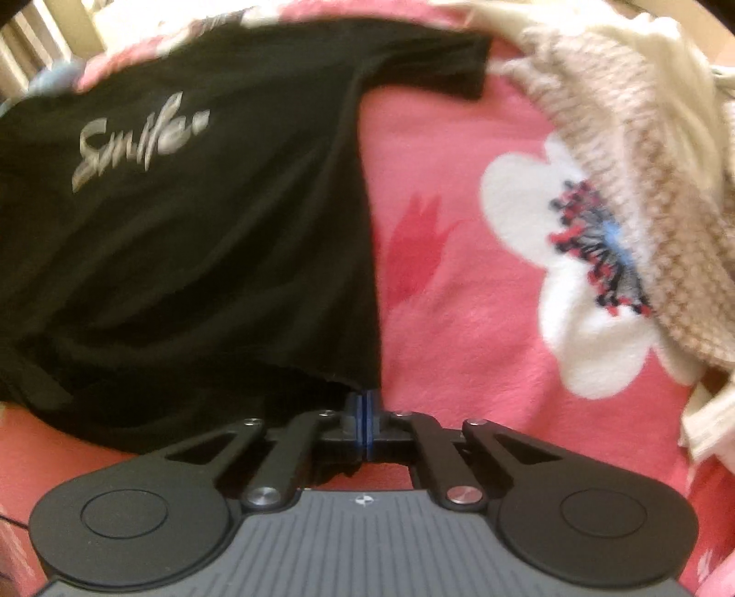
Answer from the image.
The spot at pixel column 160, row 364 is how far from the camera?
16.5 cm
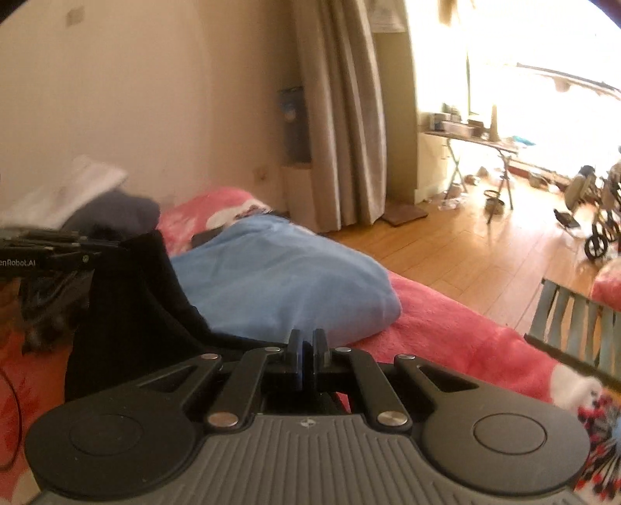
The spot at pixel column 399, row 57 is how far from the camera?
109.3 cm
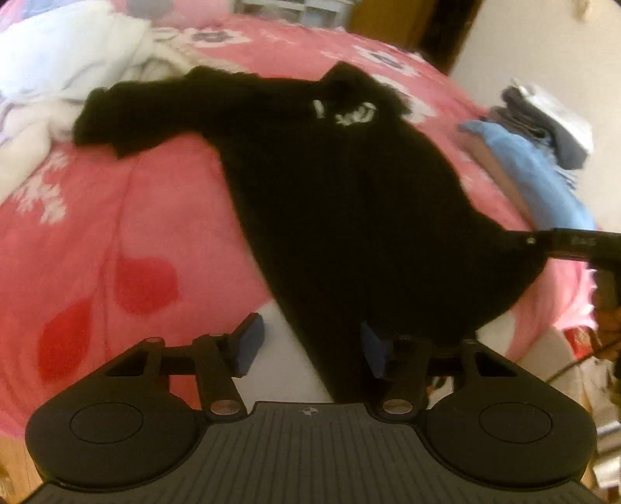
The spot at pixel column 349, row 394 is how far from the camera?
14.4 cm
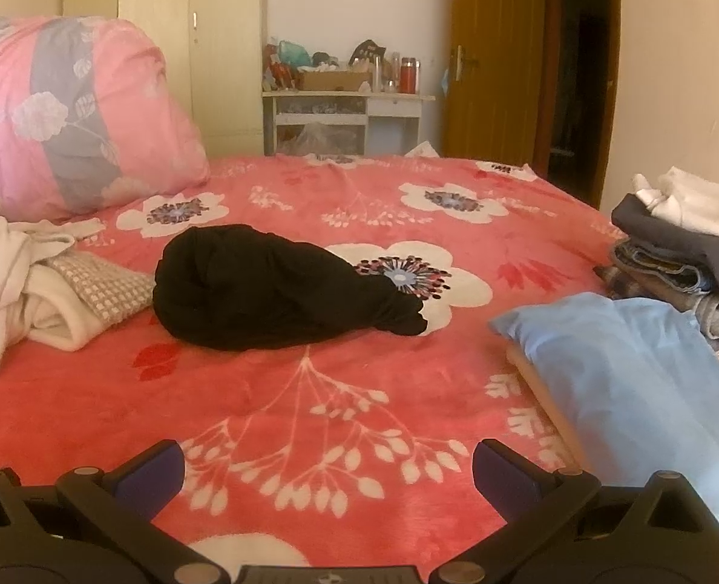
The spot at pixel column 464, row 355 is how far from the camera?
42.5 cm
